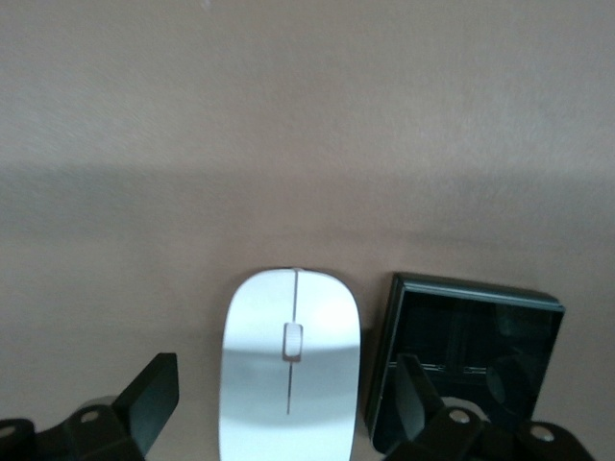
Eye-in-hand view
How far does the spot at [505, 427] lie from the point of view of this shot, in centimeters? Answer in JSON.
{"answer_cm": 16.5}
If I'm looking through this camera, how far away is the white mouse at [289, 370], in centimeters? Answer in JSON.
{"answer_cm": 15.1}
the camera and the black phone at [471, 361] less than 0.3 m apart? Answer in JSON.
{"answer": true}
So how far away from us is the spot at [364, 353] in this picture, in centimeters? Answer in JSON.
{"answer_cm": 17.2}
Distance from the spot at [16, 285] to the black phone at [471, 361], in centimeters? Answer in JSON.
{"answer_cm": 20.0}
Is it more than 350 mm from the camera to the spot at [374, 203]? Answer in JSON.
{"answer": false}
